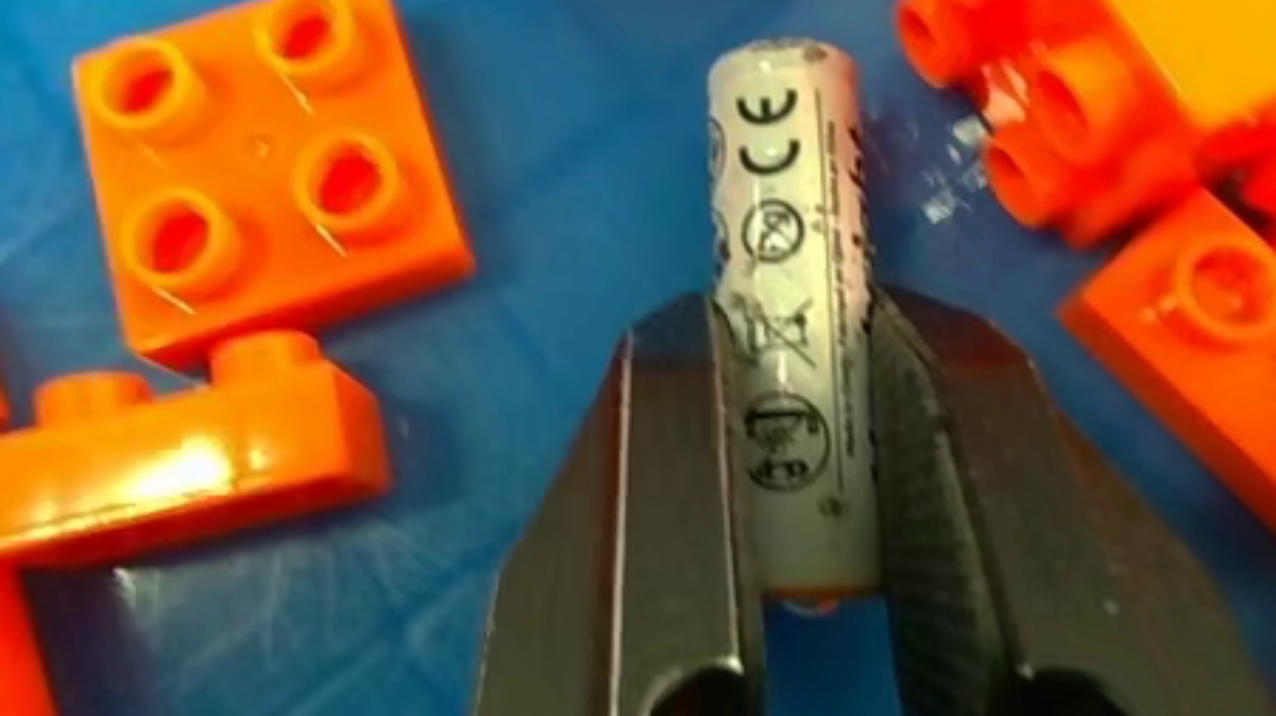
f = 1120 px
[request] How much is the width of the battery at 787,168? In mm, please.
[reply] 11 mm
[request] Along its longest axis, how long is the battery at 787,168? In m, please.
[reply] 0.047 m
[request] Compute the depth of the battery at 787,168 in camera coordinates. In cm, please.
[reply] 9.5 cm
